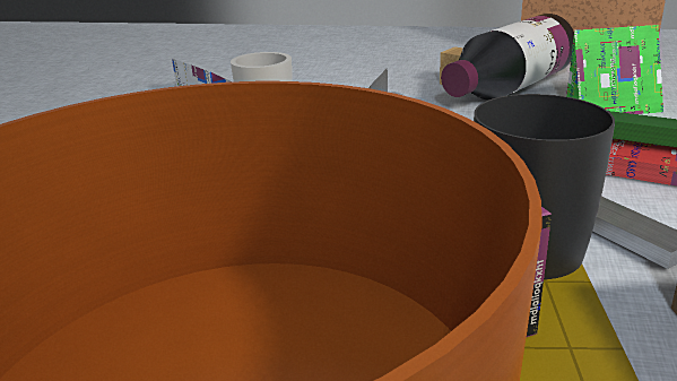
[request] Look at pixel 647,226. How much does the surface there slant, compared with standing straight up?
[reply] 90 degrees
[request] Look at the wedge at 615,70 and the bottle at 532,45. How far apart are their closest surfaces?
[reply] 1.4 in
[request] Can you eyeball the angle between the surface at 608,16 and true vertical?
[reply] 0 degrees
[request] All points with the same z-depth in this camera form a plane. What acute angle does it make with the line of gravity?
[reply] 27 degrees
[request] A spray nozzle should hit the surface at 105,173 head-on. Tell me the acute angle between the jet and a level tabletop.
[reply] 1 degree
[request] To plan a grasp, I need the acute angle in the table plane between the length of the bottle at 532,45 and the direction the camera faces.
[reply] 47 degrees
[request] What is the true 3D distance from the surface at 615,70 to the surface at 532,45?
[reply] 3.0 in
